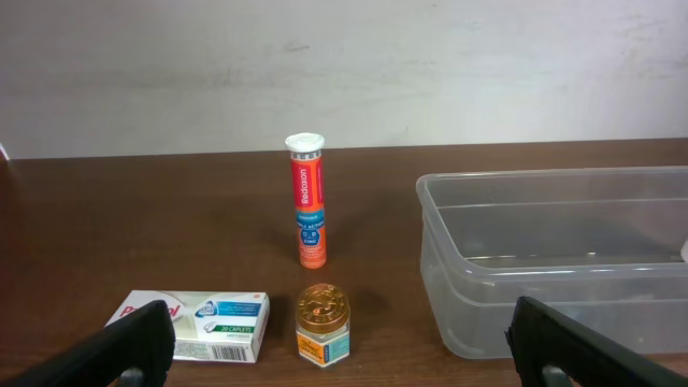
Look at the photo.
How far would my fingertips travel in a straight line to get to the gold embossed lid? Report lengths in millimeters.
=> 159
How big is the sideways gap from the hand to the container seen at (304, 143), and which way? Report lengths in millimeters. Positive means right.
=> -33
Quick one: fingertip distance to the white Panadol box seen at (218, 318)? Report lengths in millimeters.
=> 205
How far in front of the end effector tip, along its axis, is the container seen at (304, 143)? Report lengths in millimeters.
=> 208
